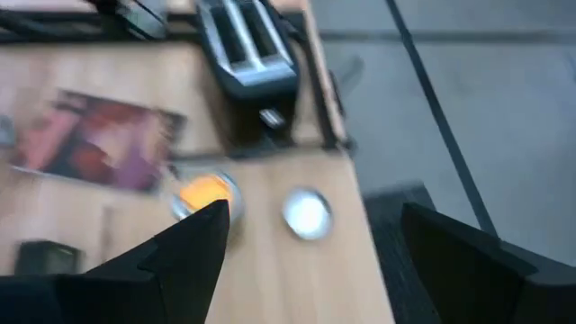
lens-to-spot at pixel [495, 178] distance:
144.6 cm
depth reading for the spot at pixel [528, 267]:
6.2 cm
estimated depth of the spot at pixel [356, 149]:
141.1 cm
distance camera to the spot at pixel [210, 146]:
49.5 cm
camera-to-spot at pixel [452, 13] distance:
196.9 cm
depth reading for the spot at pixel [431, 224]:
8.7 cm
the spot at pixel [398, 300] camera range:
59.9 cm
